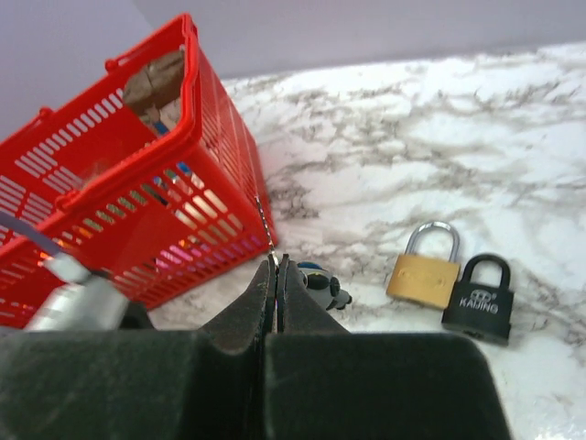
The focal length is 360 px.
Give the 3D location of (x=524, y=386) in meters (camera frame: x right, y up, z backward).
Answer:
(0.196, -0.141, -0.304)

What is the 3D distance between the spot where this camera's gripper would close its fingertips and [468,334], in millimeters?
266

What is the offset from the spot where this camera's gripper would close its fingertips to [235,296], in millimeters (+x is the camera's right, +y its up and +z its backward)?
(-78, -85, -356)

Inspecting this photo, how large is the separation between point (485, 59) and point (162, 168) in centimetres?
49.4

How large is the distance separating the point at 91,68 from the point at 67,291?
74.9cm

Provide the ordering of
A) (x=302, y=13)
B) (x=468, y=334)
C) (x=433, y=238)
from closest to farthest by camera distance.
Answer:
(x=468, y=334)
(x=433, y=238)
(x=302, y=13)

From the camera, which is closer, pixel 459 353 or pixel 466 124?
pixel 459 353

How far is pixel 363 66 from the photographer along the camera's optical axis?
0.666 metres

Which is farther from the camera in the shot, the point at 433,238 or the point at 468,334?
the point at 433,238

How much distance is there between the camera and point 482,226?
1.301 feet

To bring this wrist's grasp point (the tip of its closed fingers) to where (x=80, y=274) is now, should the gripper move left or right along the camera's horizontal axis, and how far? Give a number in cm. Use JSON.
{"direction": "left", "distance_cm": 12.9}

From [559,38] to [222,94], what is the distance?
478mm

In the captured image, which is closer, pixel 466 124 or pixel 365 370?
pixel 365 370

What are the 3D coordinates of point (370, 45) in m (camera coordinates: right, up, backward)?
(0.133, 0.314, -0.636)

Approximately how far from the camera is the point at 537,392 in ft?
0.976

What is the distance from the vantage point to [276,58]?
0.771 metres

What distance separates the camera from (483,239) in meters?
0.388

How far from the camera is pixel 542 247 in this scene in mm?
357

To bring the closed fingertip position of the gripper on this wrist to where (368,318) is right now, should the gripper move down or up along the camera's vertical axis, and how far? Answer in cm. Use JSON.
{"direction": "down", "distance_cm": 8.8}

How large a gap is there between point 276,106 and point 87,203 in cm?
46.2

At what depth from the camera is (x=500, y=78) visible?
500 millimetres

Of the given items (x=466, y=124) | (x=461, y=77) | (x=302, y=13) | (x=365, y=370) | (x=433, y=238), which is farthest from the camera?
(x=302, y=13)

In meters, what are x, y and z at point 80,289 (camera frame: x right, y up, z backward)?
(-0.128, -0.040, -0.212)

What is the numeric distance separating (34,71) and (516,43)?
857 mm

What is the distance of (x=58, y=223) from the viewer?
1.180 feet

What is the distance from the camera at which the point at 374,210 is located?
1.563ft

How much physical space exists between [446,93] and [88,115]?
0.568 meters
